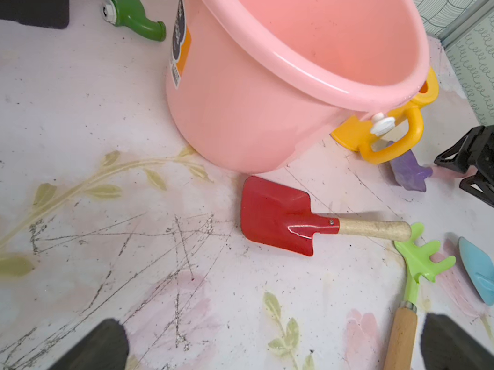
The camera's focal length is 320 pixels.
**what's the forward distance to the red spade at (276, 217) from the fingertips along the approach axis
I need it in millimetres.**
~208 millimetres

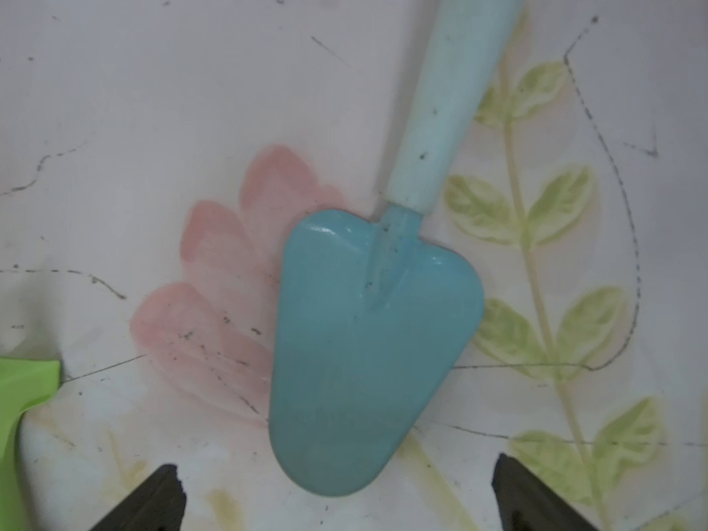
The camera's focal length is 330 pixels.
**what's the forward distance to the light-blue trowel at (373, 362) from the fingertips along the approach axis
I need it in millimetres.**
~36 millimetres

